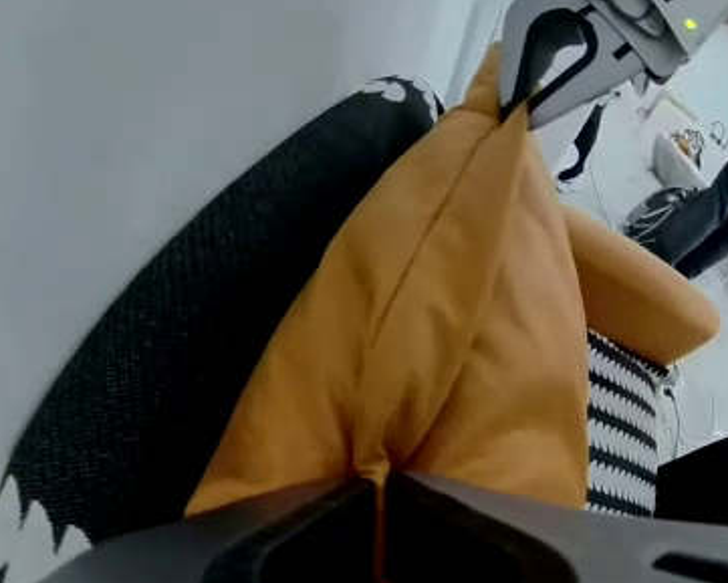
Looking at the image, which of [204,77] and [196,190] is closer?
[204,77]

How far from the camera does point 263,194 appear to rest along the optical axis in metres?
0.183

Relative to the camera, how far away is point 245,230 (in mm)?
169

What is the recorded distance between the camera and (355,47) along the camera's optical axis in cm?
25.9

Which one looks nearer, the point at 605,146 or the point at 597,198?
the point at 597,198

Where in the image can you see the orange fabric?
(442, 303)

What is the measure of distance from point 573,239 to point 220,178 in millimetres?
464

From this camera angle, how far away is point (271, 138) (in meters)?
0.209

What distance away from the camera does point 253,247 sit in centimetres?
16.8

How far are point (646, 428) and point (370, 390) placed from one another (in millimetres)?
564

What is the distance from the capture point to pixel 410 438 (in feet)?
0.352

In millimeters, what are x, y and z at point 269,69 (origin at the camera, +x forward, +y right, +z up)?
(177, -62, 147)

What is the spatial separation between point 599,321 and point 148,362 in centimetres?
60.6

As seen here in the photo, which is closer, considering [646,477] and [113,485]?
[113,485]

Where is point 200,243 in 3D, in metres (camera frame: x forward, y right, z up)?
(0.155, -0.088, 0.028)

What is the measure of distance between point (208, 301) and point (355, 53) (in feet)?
0.899

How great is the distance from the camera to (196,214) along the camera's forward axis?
166 millimetres

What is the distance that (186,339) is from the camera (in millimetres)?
136
